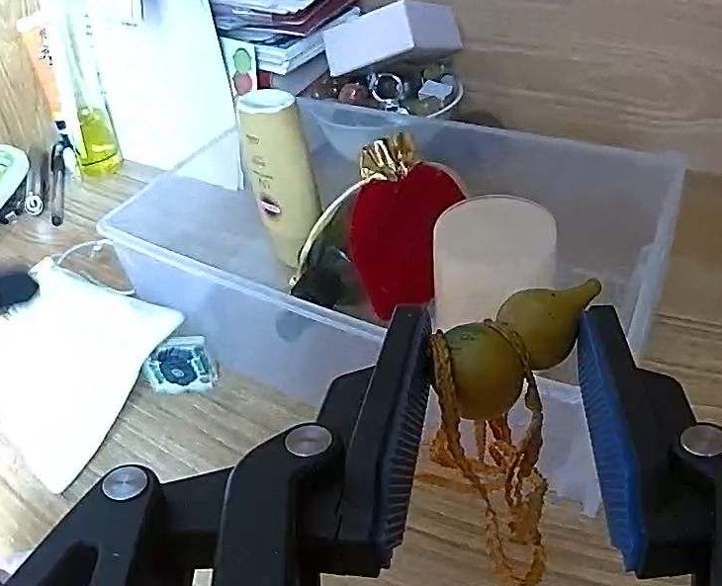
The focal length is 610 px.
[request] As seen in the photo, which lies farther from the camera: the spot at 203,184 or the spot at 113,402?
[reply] the spot at 203,184
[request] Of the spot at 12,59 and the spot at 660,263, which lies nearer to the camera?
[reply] the spot at 660,263
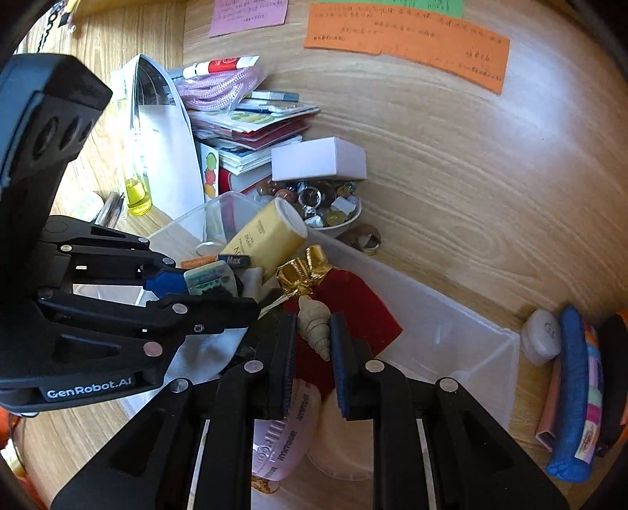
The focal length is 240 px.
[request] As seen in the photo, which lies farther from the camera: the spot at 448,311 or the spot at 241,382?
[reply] the spot at 448,311
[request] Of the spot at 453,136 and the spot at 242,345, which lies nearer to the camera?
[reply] the spot at 242,345
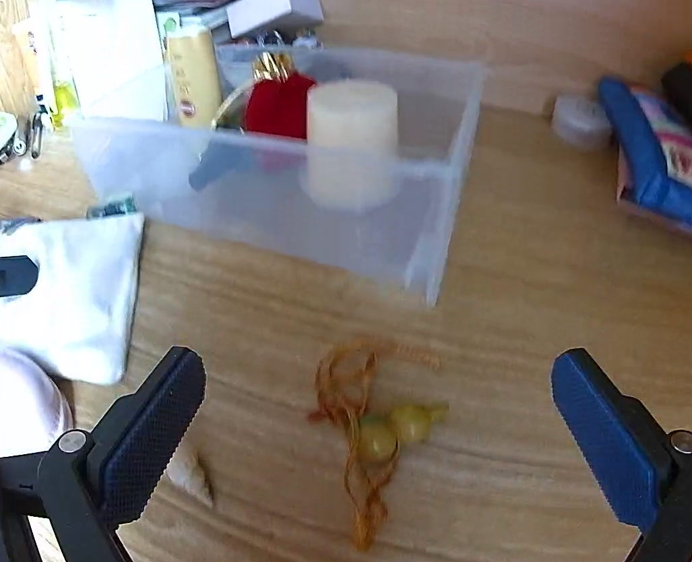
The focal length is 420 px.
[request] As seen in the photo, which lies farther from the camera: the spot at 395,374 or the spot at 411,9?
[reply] the spot at 411,9
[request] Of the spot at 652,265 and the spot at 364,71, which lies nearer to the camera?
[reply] the spot at 652,265
